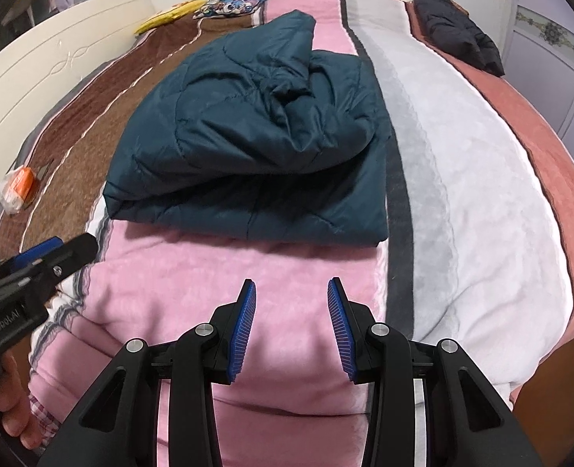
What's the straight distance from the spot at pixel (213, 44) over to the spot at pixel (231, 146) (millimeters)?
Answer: 198 mm.
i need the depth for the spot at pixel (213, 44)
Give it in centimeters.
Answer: 21.6 cm.
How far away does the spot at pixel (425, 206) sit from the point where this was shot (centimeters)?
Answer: 23.1 cm.
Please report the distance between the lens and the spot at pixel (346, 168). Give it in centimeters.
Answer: 18.9 cm.
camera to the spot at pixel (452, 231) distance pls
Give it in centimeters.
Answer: 21.4 cm.
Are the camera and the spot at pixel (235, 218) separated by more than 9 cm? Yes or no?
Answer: Yes.
